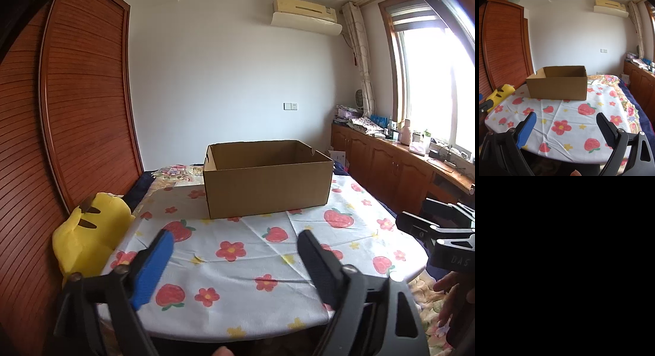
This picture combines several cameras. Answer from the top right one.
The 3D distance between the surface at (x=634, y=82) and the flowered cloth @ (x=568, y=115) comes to 174.8 centimetres.
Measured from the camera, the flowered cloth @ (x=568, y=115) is 32.5 centimetres away.
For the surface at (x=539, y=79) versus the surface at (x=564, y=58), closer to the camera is the surface at (x=539, y=79).
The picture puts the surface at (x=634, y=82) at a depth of 132.6 centimetres.
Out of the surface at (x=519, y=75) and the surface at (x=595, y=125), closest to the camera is the surface at (x=595, y=125).
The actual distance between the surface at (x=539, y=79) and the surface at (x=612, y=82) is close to 110.8 centimetres.
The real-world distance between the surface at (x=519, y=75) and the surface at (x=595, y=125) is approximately 117.4 centimetres.
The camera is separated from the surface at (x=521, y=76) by 111.0 centimetres.
